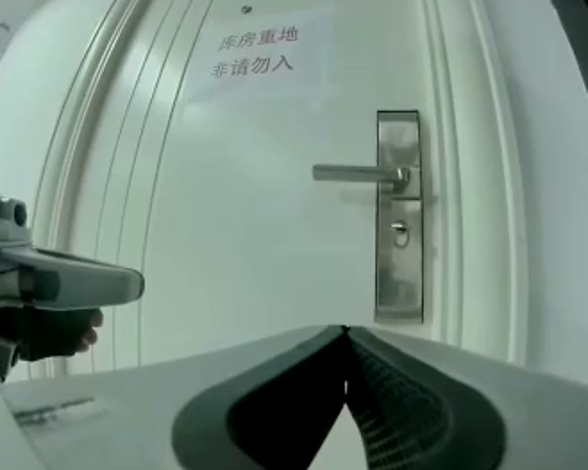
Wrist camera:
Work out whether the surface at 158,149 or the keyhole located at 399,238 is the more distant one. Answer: The surface at 158,149.
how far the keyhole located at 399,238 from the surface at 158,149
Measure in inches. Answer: ~19.9 inches.
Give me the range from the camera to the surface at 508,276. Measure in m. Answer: ~0.280 meters.
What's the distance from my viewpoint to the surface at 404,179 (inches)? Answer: ~12.9 inches.
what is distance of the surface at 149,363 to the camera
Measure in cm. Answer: ~50.2 centimeters.
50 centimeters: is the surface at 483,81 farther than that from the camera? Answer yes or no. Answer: No.
